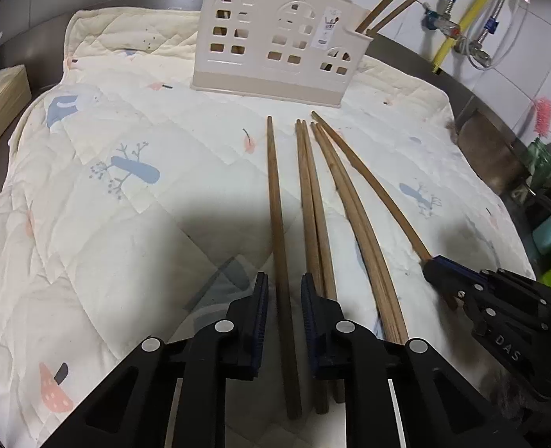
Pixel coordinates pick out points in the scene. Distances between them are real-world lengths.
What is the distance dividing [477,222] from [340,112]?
229 millimetres

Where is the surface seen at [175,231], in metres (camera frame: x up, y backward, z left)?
(-0.005, -0.133, 0.059)

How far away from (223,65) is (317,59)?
0.102 m

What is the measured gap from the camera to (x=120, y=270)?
0.110 meters

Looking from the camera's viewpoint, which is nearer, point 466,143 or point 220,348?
point 220,348

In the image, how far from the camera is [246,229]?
0.147m

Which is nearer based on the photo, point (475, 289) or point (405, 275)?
point (475, 289)

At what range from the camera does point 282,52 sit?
0.205 metres

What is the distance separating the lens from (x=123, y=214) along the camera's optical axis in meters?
0.129

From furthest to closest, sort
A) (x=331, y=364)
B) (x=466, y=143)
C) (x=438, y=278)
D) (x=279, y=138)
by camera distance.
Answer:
(x=466, y=143), (x=279, y=138), (x=438, y=278), (x=331, y=364)

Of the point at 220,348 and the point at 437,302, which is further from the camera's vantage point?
the point at 437,302

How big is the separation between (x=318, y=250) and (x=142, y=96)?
23.1 centimetres

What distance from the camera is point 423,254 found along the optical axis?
0.547 ft

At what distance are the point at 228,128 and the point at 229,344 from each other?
179 mm

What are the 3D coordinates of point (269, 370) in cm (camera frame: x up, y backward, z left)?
(-7.2, -10.2, 0.4)

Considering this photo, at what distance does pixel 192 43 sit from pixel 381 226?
1.041ft

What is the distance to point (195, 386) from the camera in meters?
0.052

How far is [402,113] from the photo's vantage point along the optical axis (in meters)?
0.354

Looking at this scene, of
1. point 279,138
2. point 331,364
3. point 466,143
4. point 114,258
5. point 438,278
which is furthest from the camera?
point 466,143

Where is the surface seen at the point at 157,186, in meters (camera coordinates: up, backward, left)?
(0.025, -0.147, 0.079)

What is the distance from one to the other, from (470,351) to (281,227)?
186 millimetres

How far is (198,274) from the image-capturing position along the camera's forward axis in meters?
0.123

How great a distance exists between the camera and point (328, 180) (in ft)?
0.628
